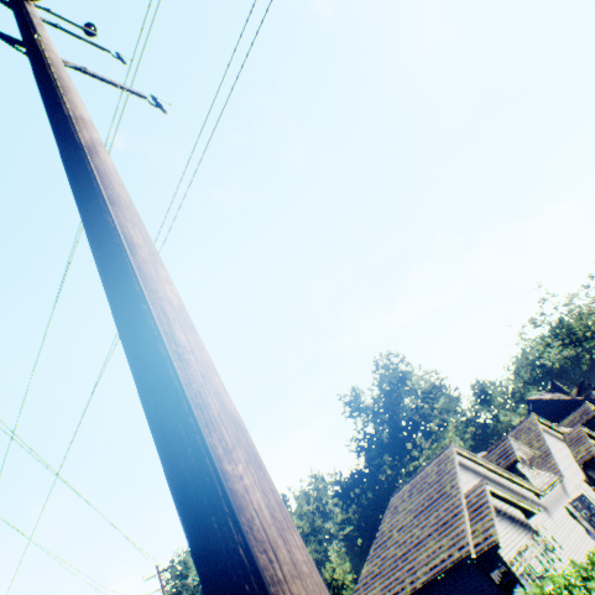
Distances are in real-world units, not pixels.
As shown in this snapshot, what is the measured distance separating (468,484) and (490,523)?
4467 mm

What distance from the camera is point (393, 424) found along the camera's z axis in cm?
8015

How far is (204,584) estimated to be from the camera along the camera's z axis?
0.75 metres

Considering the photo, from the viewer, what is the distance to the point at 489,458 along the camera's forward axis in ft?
95.0

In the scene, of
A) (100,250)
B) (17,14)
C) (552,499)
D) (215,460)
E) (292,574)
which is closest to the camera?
(292,574)

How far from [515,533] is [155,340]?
23.5 metres

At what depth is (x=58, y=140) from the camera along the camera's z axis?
1.86 metres

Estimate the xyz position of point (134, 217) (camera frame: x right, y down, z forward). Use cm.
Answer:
(-62, -30, 145)

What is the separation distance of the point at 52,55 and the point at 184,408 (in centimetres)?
294

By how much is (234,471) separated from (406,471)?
75.7m

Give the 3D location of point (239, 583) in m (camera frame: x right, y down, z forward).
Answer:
(-0.11, 0.51, 0.70)

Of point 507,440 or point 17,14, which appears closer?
point 17,14

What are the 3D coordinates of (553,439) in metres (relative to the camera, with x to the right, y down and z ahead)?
(20.67, 11.60, 33.53)

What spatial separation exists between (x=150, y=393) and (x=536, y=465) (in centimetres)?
3665

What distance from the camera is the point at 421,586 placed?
18.9 m

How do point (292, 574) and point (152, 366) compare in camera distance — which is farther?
point (152, 366)

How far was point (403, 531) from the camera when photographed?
2256 centimetres

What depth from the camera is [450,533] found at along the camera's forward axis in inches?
755

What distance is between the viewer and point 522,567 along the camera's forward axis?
17.6m

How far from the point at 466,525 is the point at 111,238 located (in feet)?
72.5

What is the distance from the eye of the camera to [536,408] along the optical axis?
175ft

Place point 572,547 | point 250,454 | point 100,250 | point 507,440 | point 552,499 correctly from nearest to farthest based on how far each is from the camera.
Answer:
point 250,454, point 100,250, point 572,547, point 552,499, point 507,440

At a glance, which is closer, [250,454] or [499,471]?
[250,454]
